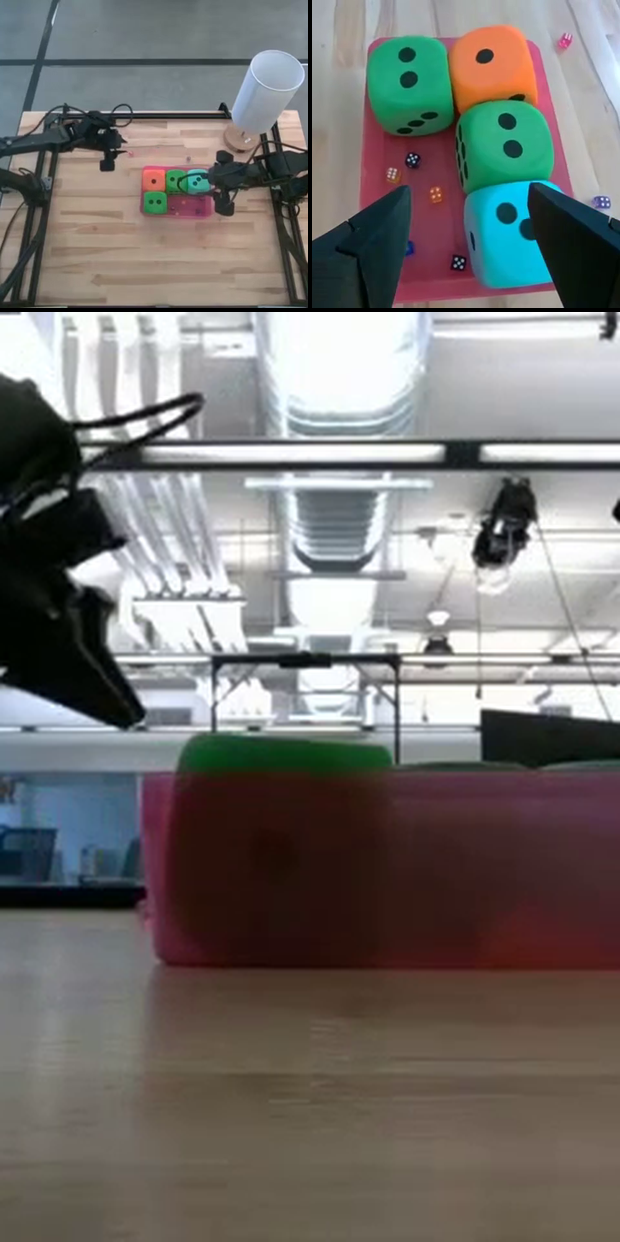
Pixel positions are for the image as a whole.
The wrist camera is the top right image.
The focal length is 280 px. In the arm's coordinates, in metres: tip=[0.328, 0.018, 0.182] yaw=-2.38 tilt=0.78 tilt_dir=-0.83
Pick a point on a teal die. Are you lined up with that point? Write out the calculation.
Teal die: at (506, 231)
Where the gripper would land, going straight down: (454, 247)
Gap right in the image: about 0.036 m
Gap up in the image: about 0.004 m
Image right, in the arm's axes = (cos(yaw), sin(yaw)) = (cos(-2.38), sin(-2.38)) = (-0.724, -0.690)
Image up, in the arm's axes = (-sin(yaw), cos(yaw)) = (0.690, -0.724)
Move = gap right * image right + gap up * image up = 0.036 * (-0.724, -0.690) + 0.004 * (0.690, -0.724) = (-0.023, -0.028) m
Goal = tip + move = (0.328, 0.018) + (-0.023, -0.028) = (0.305, -0.010) m
Distance to move = sqrt((-0.023)^2 + (-0.028)^2) = 0.036 m
Lined up (within 0.02 m)? 0.036 >= 0.02, so no
